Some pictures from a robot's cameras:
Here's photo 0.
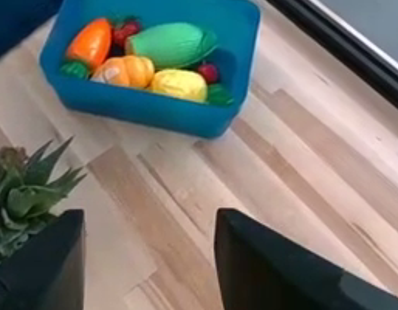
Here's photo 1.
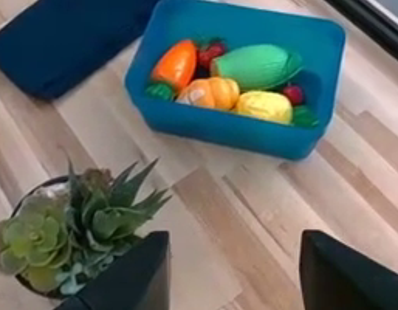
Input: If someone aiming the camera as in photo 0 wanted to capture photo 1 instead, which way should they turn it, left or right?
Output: left
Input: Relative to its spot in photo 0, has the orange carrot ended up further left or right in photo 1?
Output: right
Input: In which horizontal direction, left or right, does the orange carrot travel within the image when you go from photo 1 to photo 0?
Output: left
